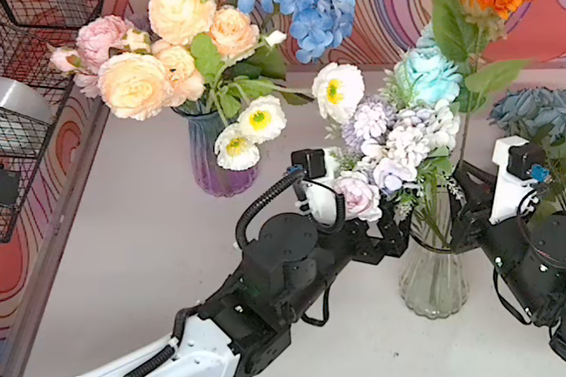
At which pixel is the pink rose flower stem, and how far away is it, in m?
(94, 38), 0.707 m
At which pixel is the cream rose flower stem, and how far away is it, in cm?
(181, 9), 69.5 cm
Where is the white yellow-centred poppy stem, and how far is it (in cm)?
(338, 89), 62.0 cm
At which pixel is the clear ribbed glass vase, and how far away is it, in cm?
(434, 282), 86.6 cm
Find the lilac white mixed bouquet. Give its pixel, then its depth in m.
(394, 144), 0.639 m
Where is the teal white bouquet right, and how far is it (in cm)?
(551, 119), 101.4 cm
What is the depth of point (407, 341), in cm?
89.6
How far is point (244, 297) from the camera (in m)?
0.654
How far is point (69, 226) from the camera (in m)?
1.010
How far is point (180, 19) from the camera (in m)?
0.698
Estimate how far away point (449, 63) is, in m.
0.719
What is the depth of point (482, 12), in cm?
66.8
